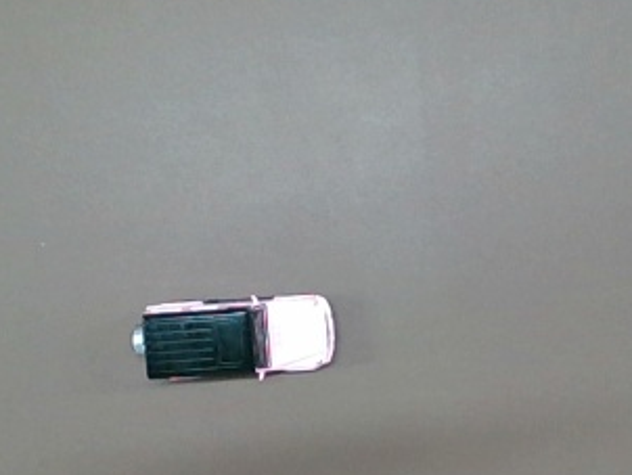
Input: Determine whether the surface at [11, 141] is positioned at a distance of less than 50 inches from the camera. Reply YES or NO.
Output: YES.
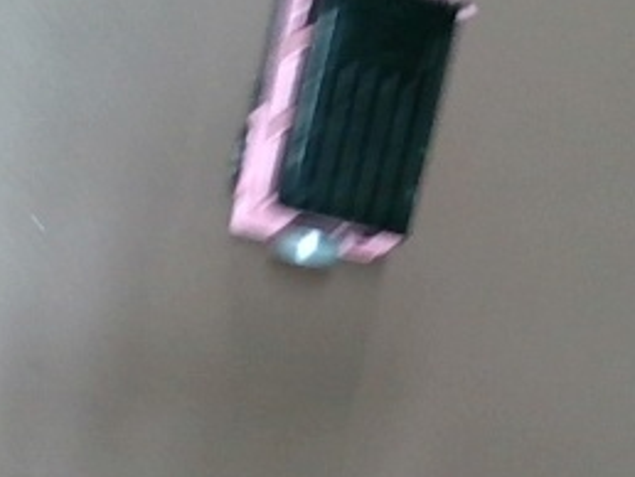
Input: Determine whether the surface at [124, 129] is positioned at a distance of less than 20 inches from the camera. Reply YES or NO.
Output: YES.
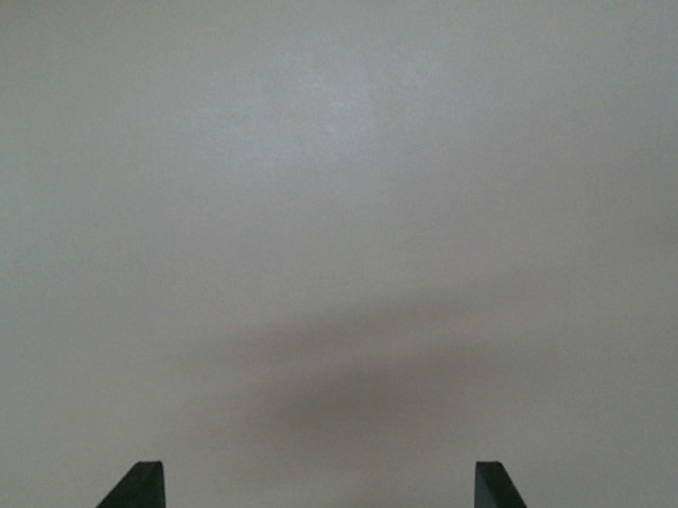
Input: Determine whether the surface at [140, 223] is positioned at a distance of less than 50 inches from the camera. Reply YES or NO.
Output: YES.
